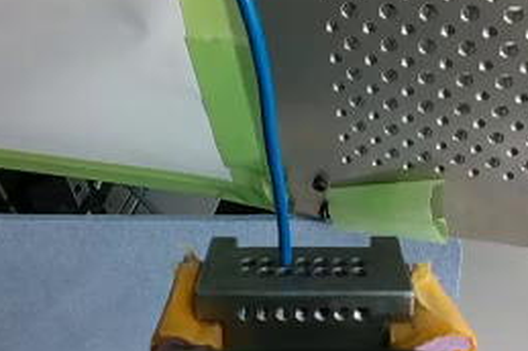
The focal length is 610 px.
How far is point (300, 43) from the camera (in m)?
0.344
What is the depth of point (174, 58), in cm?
38.0
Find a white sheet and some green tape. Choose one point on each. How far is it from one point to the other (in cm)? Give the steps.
White sheet: pixel (41, 15), depth: about 39.6 cm
Green tape: pixel (396, 207), depth: about 40.8 cm
Difference across the image: about 26.1 cm
Depth difference = 40.8 - 39.6 = 1.2 cm
Straight-line distance = sqrt(difference across the image^2 + depth difference^2) = sqrt(26.1^2 + 1.2^2) = 26.1 cm
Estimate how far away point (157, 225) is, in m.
0.484
